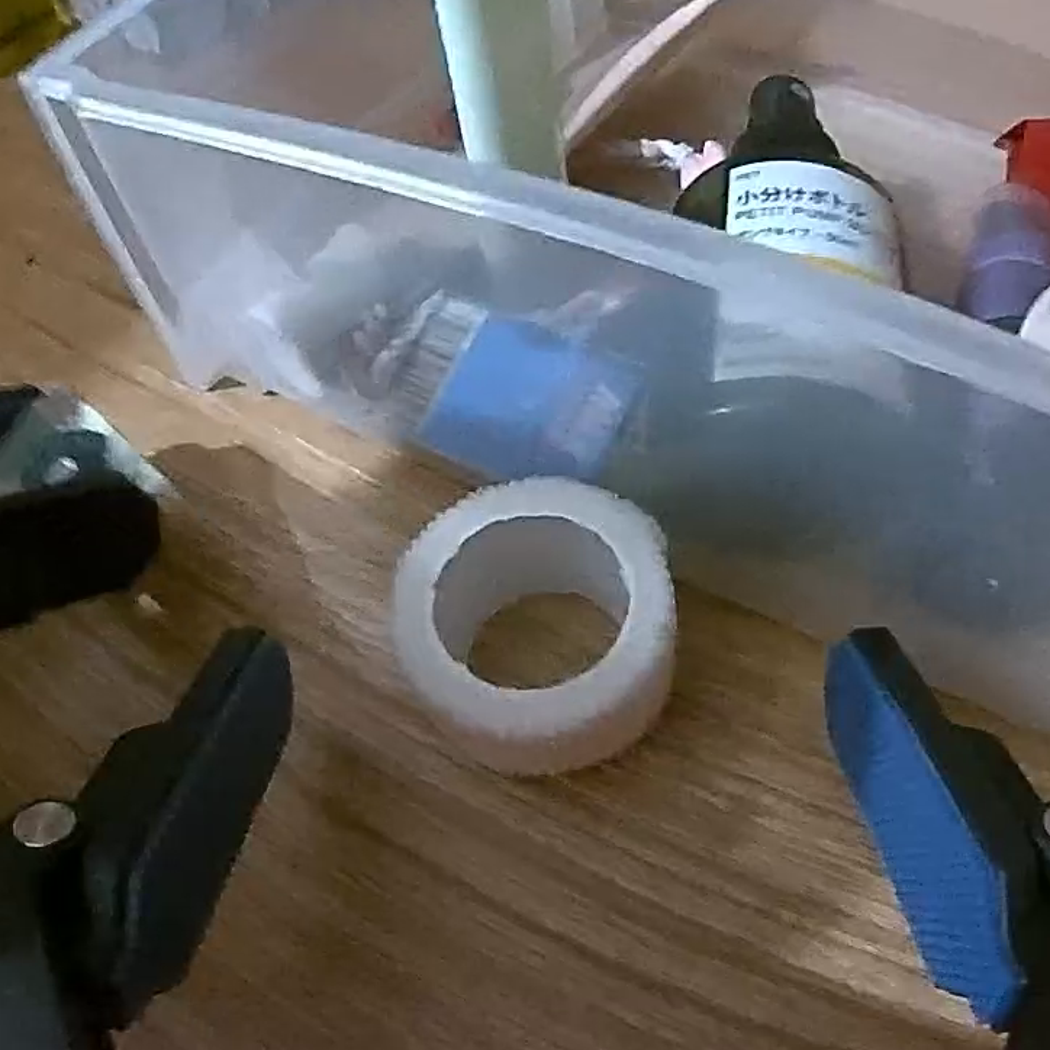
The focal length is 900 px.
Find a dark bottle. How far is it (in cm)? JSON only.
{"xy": [782, 190], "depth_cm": 12.9}
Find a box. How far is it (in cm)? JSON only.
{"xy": [846, 453], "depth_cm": 9.2}
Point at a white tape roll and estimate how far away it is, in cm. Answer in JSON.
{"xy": [508, 544], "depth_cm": 12.9}
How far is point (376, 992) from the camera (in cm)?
10.7
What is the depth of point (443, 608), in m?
0.122
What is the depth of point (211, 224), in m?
0.123
